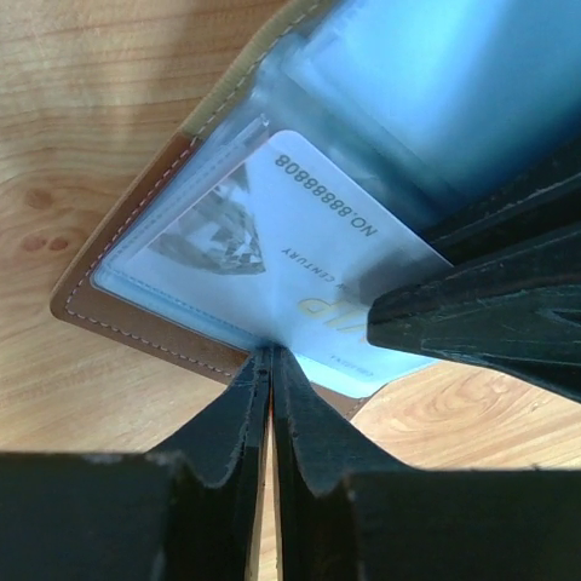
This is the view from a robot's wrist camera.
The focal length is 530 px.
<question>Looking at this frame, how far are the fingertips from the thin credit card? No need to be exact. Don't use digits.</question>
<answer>four centimetres</answer>
